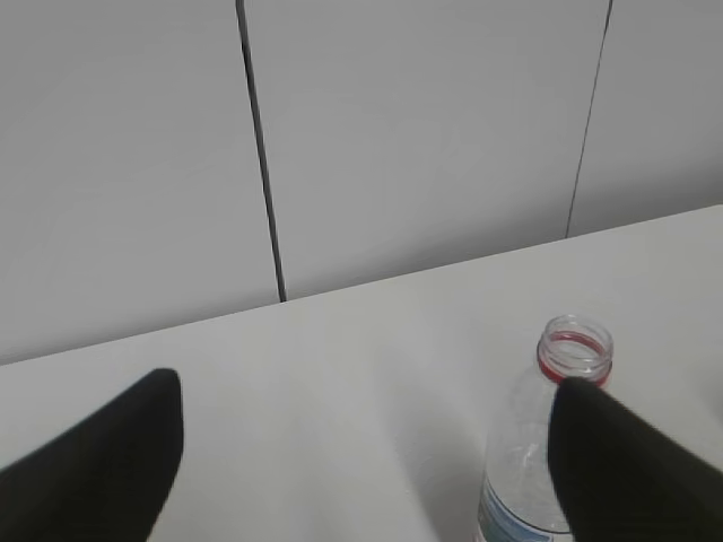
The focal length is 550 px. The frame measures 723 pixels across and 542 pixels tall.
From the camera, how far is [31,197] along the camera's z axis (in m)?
0.480

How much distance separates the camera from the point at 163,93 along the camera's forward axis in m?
0.468

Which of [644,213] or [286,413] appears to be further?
[644,213]

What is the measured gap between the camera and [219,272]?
1.919 feet

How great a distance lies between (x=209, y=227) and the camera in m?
0.551

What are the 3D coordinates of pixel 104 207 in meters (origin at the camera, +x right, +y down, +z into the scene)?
(-0.232, -0.041, 0.505)

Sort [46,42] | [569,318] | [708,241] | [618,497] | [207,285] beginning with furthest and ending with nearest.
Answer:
1. [708,241]
2. [207,285]
3. [46,42]
4. [569,318]
5. [618,497]

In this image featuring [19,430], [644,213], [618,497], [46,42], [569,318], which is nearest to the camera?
[618,497]

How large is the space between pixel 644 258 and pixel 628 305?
0.097 m

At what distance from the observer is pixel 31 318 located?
542 millimetres

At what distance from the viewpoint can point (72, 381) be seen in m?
0.522

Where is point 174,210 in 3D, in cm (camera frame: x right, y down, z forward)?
(-17.8, -4.0, 52.9)

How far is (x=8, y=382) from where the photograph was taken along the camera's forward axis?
524 mm

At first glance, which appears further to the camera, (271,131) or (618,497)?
(271,131)

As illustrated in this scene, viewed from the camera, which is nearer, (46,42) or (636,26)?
(46,42)

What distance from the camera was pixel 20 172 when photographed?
46.6 cm

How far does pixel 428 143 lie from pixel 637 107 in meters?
0.271

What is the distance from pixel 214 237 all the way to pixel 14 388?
226mm

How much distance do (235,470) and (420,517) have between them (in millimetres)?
147

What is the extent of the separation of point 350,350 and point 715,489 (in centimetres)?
47.6

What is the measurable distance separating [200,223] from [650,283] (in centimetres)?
48.0

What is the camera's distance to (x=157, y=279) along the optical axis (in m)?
0.565

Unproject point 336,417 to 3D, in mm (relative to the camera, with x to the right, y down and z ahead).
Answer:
(-22, 141, 476)
